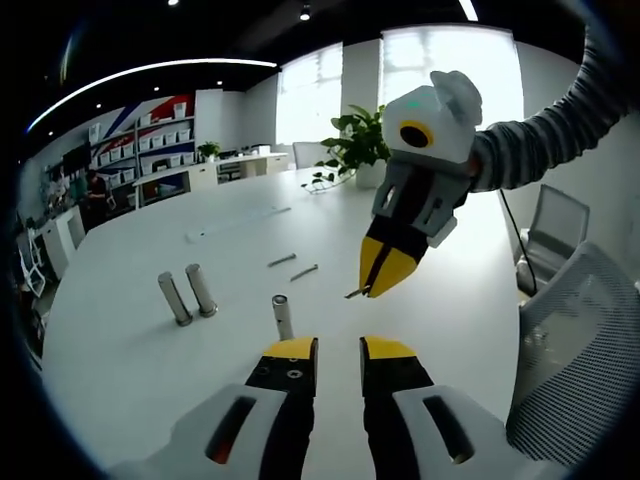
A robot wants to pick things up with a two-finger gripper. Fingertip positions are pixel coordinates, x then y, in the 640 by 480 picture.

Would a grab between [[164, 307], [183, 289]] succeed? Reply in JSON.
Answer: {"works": true}

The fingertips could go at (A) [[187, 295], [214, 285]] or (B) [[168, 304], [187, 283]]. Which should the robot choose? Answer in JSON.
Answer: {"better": "A", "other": "slips"}

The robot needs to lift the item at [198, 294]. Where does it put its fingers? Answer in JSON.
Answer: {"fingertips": [[193, 301], [206, 279]]}

